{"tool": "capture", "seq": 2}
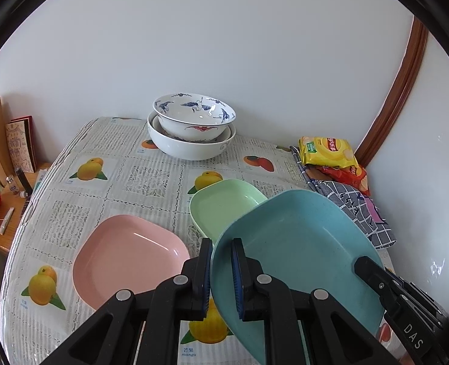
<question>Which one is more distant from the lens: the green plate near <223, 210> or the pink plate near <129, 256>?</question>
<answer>green plate</answer>
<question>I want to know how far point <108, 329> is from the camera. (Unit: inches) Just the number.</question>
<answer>1.7</answer>
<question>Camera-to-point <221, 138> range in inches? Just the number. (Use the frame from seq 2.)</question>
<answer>15.5</answer>
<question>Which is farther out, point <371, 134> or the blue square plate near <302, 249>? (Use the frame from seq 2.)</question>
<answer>point <371, 134></answer>
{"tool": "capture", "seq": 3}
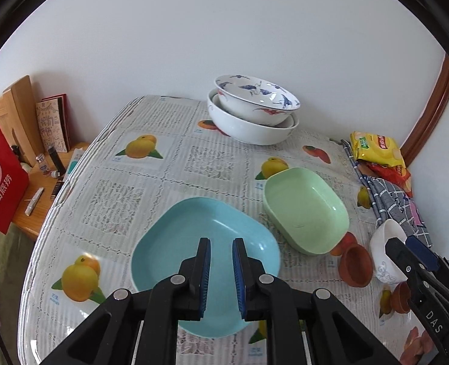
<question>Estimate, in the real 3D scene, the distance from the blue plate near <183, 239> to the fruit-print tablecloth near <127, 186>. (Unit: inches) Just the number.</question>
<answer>4.7</answer>
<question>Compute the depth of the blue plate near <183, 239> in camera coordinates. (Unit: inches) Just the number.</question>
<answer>8.2</answer>
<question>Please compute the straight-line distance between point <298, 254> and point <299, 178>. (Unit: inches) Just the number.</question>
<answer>5.5</answer>
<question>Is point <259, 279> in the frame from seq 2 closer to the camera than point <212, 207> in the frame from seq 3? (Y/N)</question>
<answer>Y</answer>
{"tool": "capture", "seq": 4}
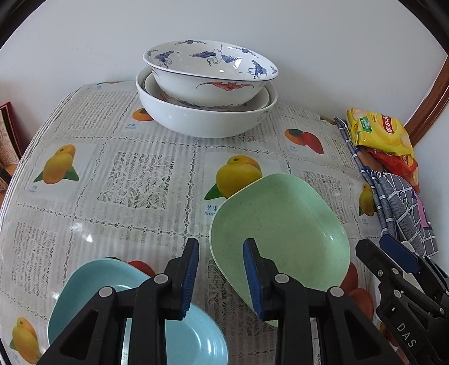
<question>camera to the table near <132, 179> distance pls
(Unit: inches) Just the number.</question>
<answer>7.5</answer>
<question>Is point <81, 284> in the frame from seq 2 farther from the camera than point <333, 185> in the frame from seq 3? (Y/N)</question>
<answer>N</answer>
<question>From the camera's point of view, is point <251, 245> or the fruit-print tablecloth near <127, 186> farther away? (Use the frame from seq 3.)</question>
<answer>fruit-print tablecloth near <127, 186></answer>
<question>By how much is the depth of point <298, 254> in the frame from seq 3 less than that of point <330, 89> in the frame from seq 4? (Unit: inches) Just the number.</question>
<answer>4.5</answer>
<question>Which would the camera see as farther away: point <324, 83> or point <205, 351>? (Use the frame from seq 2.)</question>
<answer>point <324, 83></answer>
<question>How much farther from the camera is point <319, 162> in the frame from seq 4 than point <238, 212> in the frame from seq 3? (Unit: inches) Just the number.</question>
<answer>2.5</answer>
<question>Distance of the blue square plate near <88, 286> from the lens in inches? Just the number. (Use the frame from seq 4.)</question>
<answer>4.2</answer>
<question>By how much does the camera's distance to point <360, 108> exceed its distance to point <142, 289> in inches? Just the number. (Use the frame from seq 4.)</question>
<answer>12.3</answer>
